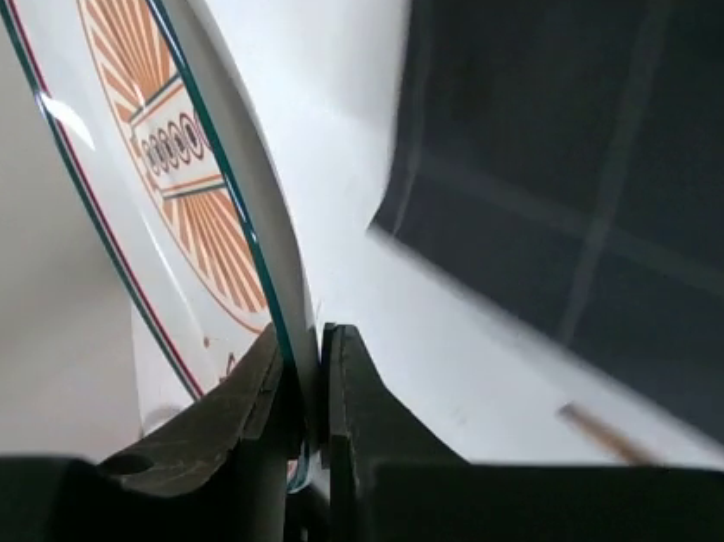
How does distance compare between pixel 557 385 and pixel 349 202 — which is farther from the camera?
pixel 349 202

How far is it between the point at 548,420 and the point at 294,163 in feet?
0.669

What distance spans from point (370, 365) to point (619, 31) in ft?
0.543

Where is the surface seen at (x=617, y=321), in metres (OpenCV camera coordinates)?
(0.094, 0.019, 0.253)

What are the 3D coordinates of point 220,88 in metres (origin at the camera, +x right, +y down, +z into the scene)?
(-0.023, -0.029, 0.106)

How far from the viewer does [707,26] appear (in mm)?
203

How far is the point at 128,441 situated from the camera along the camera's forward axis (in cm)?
75.4

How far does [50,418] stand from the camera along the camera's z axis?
2.222ft

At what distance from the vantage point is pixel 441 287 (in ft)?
1.075

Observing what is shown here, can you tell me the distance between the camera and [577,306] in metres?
0.265

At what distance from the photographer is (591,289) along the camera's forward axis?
10.19 inches

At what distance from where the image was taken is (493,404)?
1.054 ft

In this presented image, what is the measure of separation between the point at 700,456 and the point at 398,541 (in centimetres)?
24.8

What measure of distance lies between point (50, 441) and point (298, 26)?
20.91 inches

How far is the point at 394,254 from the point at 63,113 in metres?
0.190

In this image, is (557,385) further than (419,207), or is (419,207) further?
(419,207)

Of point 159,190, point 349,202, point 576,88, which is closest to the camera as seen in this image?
point 159,190

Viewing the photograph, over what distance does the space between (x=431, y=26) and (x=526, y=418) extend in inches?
6.93

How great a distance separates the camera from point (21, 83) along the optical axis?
527mm

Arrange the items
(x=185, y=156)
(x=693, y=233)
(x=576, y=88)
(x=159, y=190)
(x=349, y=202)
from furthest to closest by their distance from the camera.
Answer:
1. (x=349, y=202)
2. (x=576, y=88)
3. (x=693, y=233)
4. (x=159, y=190)
5. (x=185, y=156)

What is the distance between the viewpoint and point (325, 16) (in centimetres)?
34.3

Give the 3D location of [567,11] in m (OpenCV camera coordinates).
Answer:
(0.072, -0.091, 0.236)

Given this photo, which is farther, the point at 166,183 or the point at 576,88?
the point at 576,88
